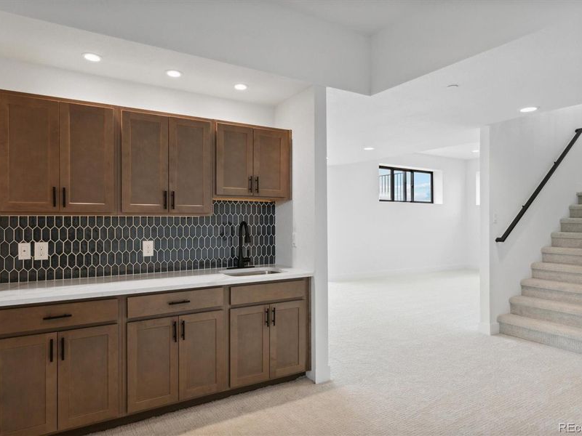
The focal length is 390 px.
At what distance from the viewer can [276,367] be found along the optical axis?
3029mm

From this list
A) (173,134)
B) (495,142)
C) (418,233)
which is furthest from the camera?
(418,233)

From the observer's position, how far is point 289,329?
3.09 meters

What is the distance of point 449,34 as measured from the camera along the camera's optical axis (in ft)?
9.07

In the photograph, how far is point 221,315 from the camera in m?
2.79

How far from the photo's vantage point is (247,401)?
9.25 feet

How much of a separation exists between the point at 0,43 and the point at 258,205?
2.14 m

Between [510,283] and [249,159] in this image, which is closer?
[249,159]

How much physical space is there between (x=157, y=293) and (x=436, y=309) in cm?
427

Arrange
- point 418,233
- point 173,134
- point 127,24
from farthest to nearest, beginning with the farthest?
point 418,233 > point 173,134 > point 127,24

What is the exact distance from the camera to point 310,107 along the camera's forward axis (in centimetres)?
321

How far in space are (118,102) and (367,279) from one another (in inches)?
247

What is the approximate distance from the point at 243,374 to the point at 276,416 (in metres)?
0.41

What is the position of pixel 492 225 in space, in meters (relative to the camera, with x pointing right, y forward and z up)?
(2.31, 4.48, -0.09)

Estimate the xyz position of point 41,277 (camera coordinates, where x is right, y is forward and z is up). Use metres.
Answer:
(-1.74, 2.77, -0.41)

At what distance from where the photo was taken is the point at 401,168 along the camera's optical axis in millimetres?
8937

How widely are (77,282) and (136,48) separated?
1605 millimetres

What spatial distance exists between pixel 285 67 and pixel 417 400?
2648 millimetres

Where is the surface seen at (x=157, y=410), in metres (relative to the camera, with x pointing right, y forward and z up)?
(-0.89, 2.62, -1.28)

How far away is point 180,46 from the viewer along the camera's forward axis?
102 inches

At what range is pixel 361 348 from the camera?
3940mm

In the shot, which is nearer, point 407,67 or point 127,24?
point 127,24
